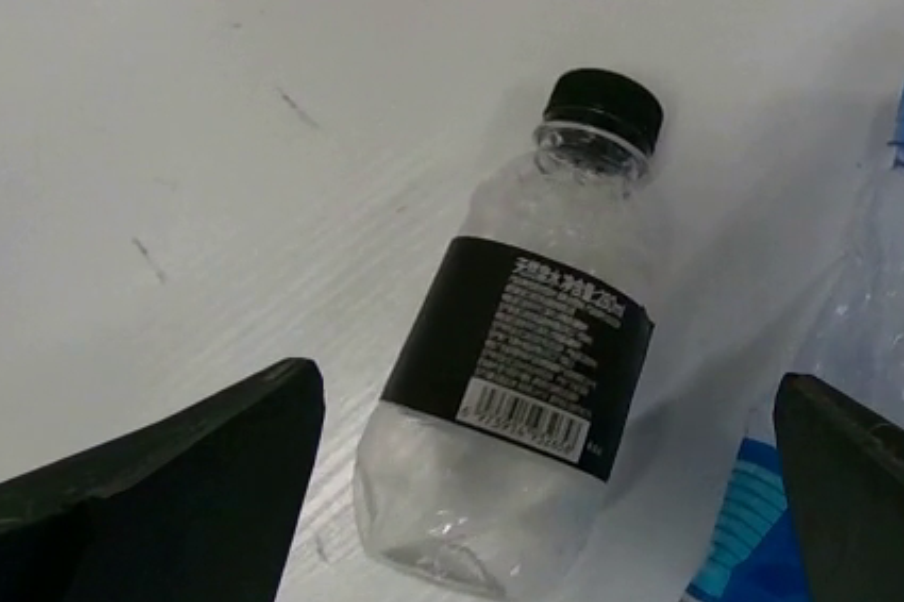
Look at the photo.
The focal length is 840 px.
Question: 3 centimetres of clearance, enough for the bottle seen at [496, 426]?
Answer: No

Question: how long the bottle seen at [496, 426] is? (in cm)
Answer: It measures roughly 14.0 centimetres.

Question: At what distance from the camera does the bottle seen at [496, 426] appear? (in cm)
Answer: The camera is 18.7 centimetres from the bottle seen at [496, 426].

